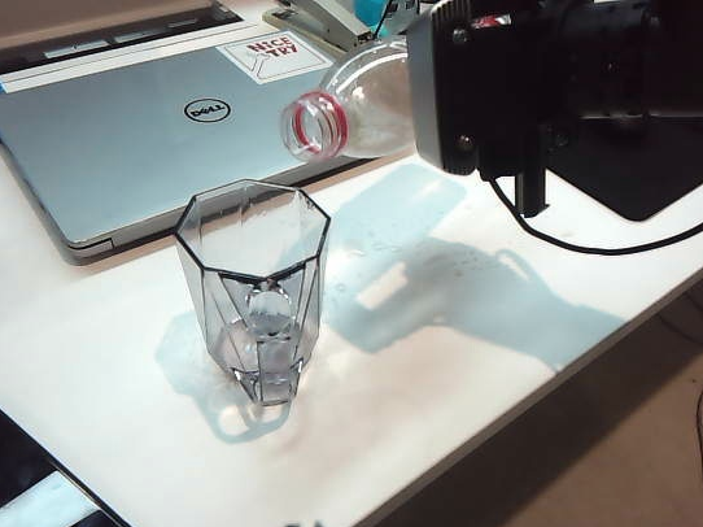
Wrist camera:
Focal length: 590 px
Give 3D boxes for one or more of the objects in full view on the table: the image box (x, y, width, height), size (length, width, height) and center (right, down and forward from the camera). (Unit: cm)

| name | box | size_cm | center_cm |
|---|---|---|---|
| clear drinking glass | [175, 180, 154, 225] | [8.3, 8.2, 10.3] | [-5.4, 2.0, 34.2] |

